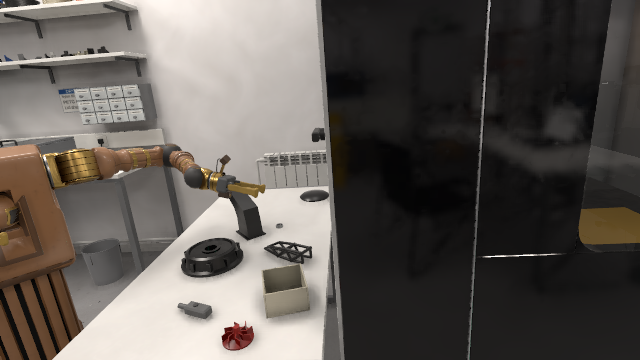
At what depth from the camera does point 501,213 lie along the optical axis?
62.3 centimetres

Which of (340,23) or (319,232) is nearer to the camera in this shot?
(340,23)

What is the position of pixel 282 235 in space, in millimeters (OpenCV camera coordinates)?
(-143, 211, 1299)

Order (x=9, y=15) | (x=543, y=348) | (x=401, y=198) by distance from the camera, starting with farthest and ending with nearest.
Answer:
(x=9, y=15) > (x=543, y=348) > (x=401, y=198)

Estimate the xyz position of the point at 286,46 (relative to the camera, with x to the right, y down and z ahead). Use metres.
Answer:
(-0.238, -0.947, 2.424)

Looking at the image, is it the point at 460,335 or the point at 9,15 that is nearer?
the point at 460,335

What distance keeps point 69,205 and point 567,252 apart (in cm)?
341.8

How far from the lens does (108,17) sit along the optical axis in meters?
2.44

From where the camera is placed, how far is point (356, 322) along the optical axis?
0.71 meters

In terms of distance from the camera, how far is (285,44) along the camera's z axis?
7.941 feet

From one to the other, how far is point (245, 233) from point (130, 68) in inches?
77.04

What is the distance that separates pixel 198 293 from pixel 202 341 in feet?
0.68

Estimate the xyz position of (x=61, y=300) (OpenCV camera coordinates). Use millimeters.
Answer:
(-790, 368, 1044)

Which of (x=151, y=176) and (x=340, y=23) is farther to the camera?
(x=151, y=176)

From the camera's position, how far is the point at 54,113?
2664 mm

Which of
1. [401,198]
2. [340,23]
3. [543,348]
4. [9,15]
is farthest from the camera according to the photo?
[9,15]

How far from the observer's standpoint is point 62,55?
233.4 cm

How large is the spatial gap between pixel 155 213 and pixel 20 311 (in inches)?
76.95

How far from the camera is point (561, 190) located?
1.982 feet

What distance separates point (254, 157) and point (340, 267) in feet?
6.88

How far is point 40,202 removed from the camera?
0.95 meters

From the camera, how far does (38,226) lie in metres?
0.95

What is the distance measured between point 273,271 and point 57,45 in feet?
8.86
